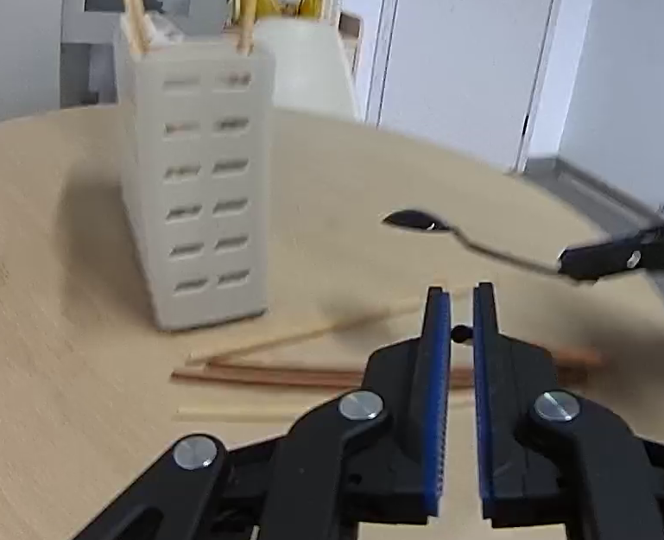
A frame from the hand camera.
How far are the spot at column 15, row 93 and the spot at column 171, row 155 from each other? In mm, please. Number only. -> 1065
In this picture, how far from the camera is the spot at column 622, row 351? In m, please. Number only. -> 0.347
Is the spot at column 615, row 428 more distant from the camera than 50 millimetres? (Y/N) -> Y
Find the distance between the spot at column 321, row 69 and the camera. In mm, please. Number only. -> 1428
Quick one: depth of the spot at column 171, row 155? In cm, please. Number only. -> 27.4
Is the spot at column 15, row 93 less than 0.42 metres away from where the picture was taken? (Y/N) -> N
